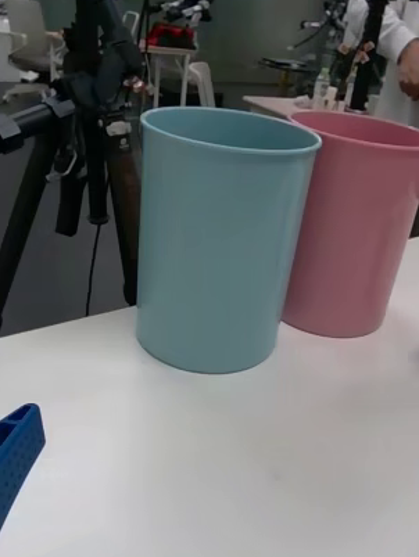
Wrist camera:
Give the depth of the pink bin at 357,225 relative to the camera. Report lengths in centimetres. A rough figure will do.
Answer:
roughly 51 centimetres
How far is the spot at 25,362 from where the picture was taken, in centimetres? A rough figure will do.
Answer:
roughly 48 centimetres
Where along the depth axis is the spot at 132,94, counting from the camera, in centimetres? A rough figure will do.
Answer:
roughly 64 centimetres
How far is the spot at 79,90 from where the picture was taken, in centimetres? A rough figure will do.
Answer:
roughly 60 centimetres
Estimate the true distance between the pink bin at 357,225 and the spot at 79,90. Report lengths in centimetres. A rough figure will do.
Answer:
roughly 33 centimetres
